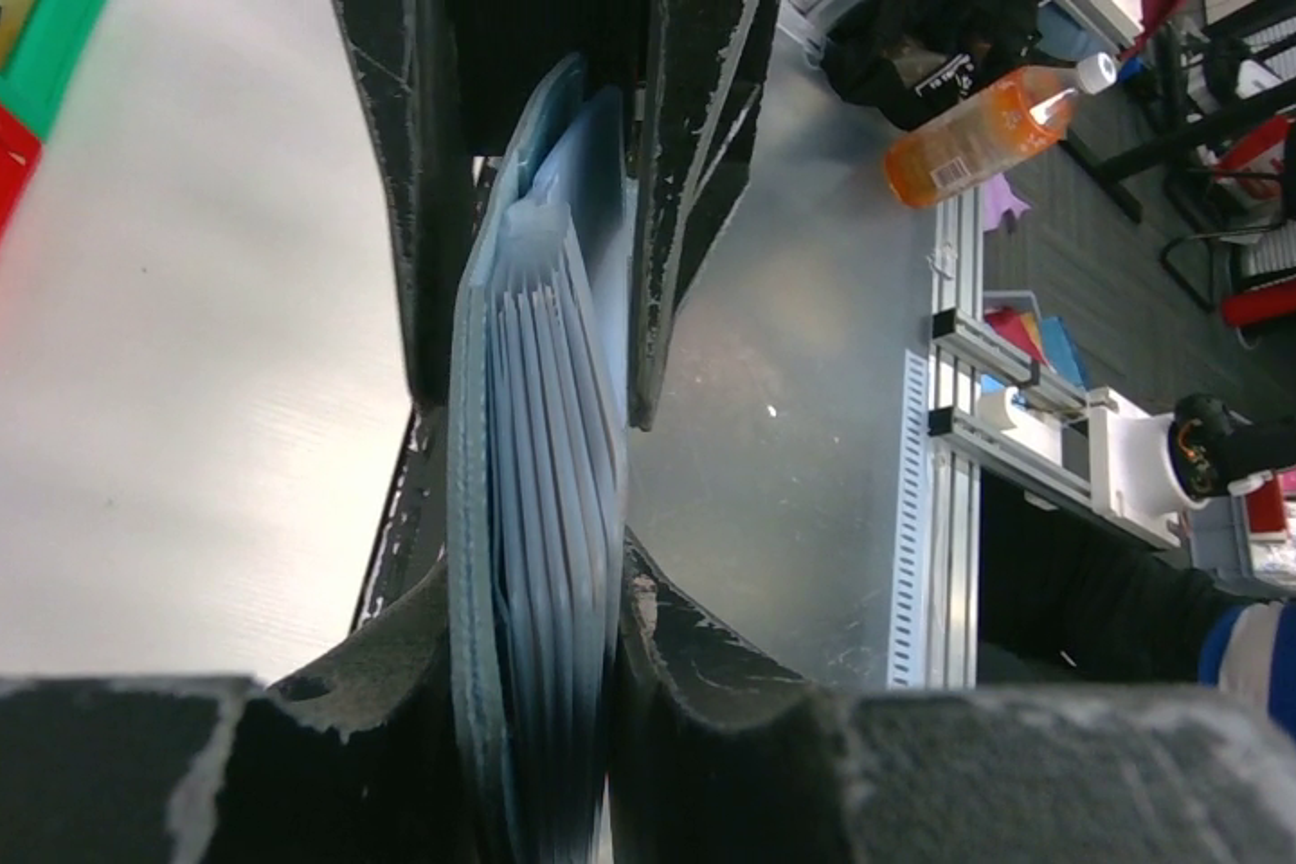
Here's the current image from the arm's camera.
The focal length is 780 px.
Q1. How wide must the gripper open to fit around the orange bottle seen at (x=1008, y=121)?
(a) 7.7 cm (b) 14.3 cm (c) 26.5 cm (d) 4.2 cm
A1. a

